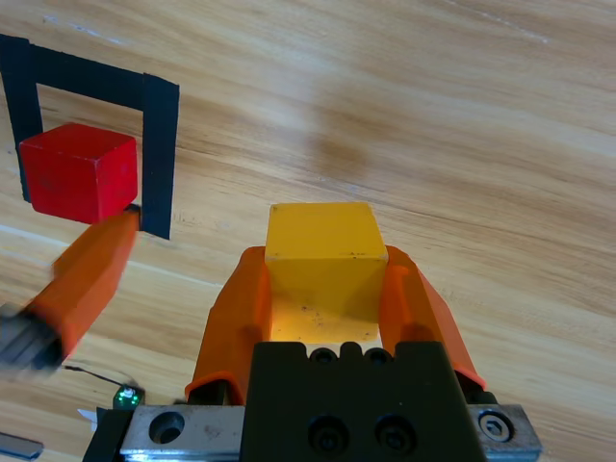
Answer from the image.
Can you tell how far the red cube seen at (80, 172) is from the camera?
18.9 cm.
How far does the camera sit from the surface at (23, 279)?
29.2 cm.
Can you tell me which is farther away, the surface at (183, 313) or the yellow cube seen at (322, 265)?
The surface at (183, 313).
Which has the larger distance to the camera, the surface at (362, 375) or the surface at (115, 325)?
The surface at (115, 325).
